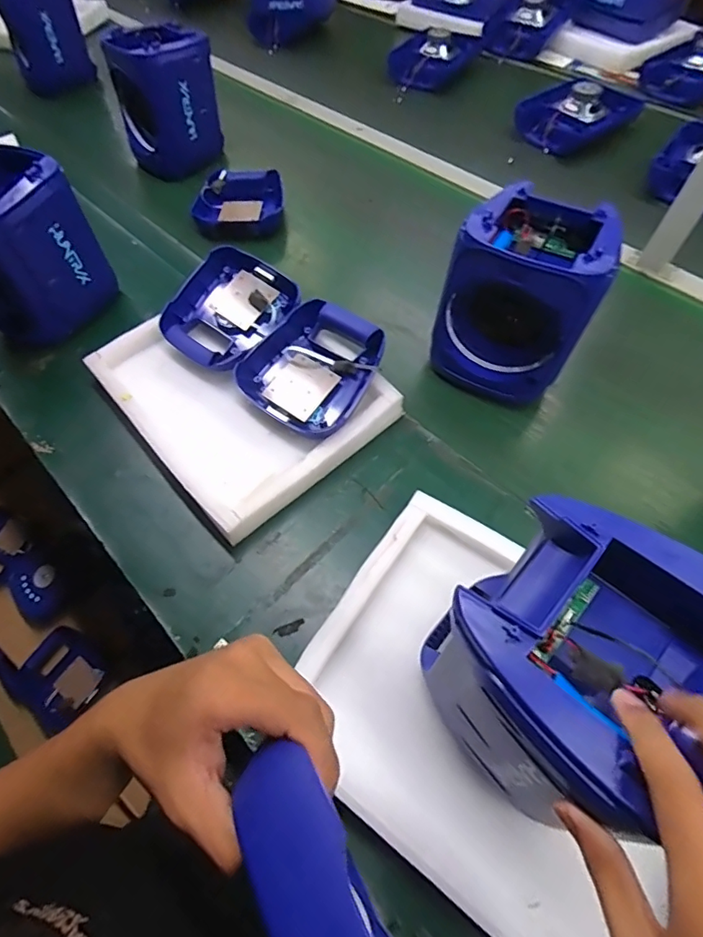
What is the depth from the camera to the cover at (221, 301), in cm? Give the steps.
Edge pixels: (265, 263), (185, 356)
Real size across the line of sight ≈ 17.9 cm
Apparent size = √((265 − 185)² + (356 − 263)²) = 123 px
Focal length ≈ 500 px
Depth = focal length × real size / apparent size = 500 × 17.9 / 123 = 72.8 cm
